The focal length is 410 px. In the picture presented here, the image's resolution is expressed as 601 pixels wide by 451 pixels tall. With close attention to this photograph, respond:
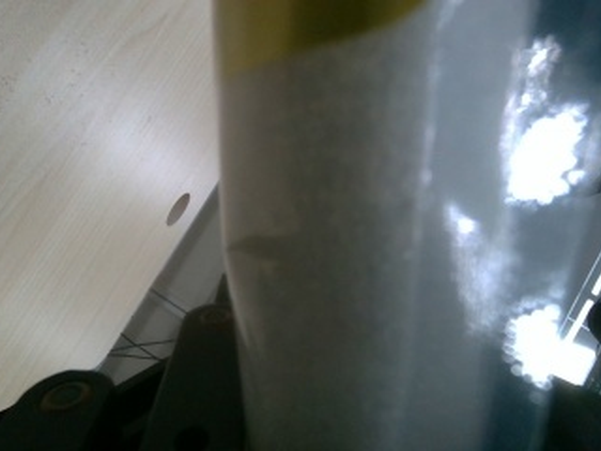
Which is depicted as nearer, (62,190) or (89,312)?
(62,190)

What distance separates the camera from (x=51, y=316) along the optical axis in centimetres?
38.0

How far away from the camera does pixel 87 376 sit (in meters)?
0.062

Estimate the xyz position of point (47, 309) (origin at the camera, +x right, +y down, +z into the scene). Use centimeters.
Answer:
(-23.3, 7.7, 36.4)

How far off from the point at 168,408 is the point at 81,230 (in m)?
0.333

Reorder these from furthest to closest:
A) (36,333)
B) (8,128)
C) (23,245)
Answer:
1. (36,333)
2. (23,245)
3. (8,128)

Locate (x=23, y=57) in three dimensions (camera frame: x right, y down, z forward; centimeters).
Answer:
(-14.2, -8.6, 20.1)

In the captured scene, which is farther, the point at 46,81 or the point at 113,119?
the point at 113,119

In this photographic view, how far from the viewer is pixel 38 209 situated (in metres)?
0.276

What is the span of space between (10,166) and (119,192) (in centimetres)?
13.7

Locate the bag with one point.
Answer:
(374, 233)

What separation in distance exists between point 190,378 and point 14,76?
0.215 meters

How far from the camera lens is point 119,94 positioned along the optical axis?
29.0 centimetres

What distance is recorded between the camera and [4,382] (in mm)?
365

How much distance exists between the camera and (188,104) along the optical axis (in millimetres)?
400

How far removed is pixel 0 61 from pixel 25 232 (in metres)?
0.128

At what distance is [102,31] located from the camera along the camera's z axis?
0.790 feet

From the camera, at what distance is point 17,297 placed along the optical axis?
0.313 metres
